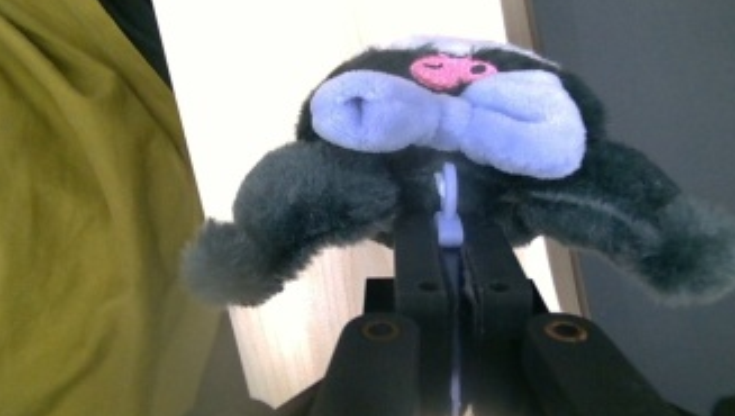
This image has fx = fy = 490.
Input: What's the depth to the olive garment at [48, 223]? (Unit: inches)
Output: Approximately 10.9 inches
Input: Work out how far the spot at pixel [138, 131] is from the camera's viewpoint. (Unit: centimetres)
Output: Approximately 28.0 centimetres
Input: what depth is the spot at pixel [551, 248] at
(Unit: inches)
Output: Approximately 7.8 inches
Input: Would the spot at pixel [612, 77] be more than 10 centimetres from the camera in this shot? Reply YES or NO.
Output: YES
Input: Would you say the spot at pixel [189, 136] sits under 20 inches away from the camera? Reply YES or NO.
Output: YES
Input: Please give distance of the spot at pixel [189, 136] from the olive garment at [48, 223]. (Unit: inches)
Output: Approximately 4.6 inches
